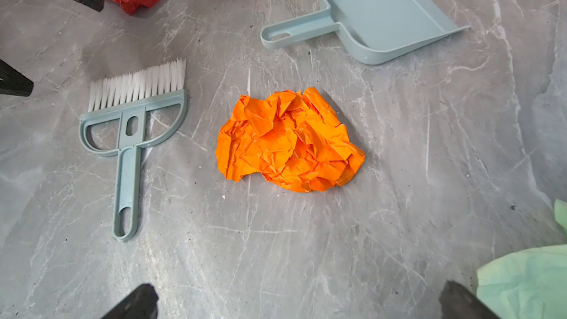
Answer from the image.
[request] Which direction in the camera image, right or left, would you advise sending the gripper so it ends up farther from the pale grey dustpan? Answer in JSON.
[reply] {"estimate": "left"}
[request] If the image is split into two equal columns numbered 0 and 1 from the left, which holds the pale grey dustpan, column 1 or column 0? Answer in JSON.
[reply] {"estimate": "column 1"}
